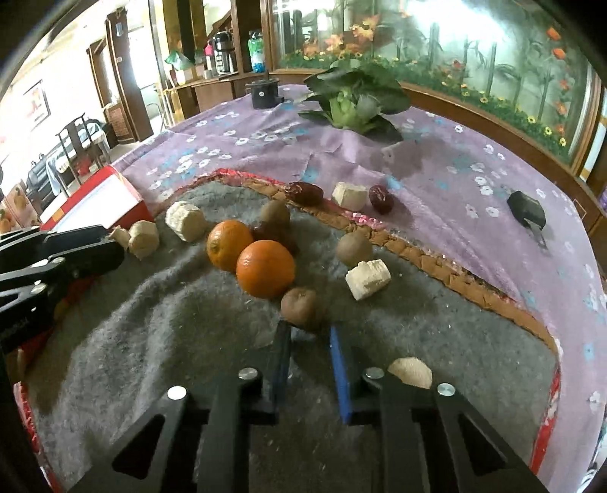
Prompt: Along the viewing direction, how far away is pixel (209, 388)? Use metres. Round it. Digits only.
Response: 0.07

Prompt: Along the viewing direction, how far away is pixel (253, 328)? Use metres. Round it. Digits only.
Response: 0.13

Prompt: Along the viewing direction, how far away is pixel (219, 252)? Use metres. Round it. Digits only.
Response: 0.14

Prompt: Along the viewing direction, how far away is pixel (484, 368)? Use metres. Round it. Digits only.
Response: 0.11

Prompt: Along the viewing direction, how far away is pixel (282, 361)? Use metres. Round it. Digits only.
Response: 0.09

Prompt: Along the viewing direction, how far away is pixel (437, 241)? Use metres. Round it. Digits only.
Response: 0.16

